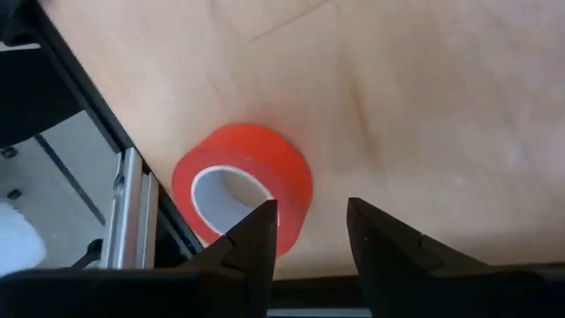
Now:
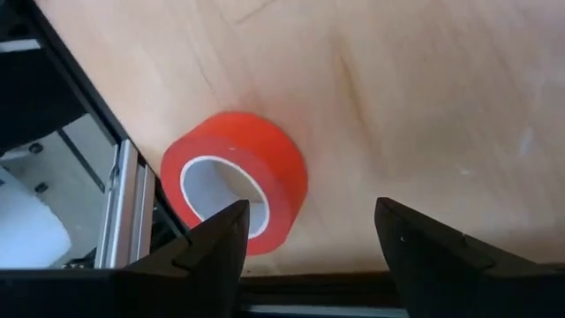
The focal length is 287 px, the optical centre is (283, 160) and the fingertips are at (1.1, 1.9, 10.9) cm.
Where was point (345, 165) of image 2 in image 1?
[349, 173]
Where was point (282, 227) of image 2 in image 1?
[291, 232]
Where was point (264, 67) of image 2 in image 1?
[275, 83]
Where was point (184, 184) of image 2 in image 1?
[195, 193]
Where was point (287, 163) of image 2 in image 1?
[295, 172]
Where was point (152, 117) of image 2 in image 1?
[159, 126]
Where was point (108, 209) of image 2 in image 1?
[112, 217]
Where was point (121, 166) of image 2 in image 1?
[126, 174]
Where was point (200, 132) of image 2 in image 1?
[213, 143]
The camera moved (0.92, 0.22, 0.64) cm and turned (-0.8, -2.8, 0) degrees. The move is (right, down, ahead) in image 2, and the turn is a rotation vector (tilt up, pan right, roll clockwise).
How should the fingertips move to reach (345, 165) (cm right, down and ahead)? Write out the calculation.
Same point in image 1: (349, 173)
Lens distortion: small
Corrected for the turn = (349, 173) rotated by (0.8, 2.8, 0) degrees = (364, 169)
Parallax in x = 364 − 345 = 19 px
Pixels from centre = 364 − 283 = 81 px
Depth = (focal length × move right − pixels from centre × move ahead) ÷ parallax = (287 × 0.92 − 81 × 0.64) ÷ 19 = (264.04 − 51.84) ÷ 19 = 212.2 ÷ 19 = 11.2 cm
Right of the camera = (x − centre x) × depth ÷ focal length = (345 − 283) × 11.2 ÷ 287 = 2.4 cm
Down from the camera = (y − centre y) × depth ÷ focal length = (165 − 160) × 11.2 ÷ 287 = 0.2 cm
From the fingertips = (right, down, depth) − fingertips = (2.4, 0.2, 11.2) − (1.1, 1.9, 10.9) = (1.3, -1.7, 0.3) cm
Between the fingers? maybe
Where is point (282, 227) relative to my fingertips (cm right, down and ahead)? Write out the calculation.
Same point in image 1: (291, 232)
Lens distortion: small
Corrected for the turn = (291, 232) rotated by (0.8, 2.8, 0) degrees = (305, 228)
Parallax in x = 305 − 282 = 23 px
Pixels from centre = 305 − 283 = 22 px
Depth = (focal length × move right − pixels from centre × move ahead) ÷ parallax = (287 × 0.92 − 22 × 0.64) ÷ 23 = (264.04 − 14.08) ÷ 23 = 249.96 ÷ 23 = 10.9 cm
Right of the camera = (x − centre x) × depth ÷ focal length = (282 − 283) × 10.9 ÷ 287 = 0.0 cm
Down from the camera = (y − centre y) × depth ÷ focal length = (227 − 160) × 10.9 ÷ 287 = 2.5 cm
From the fingertips = (right, down, depth) − fingertips = (0.0, 2.5, 10.9) − (1.1, 1.9, 10.9) = (-1.1, 0.6, 0.0) cm
Between the fingers? yes
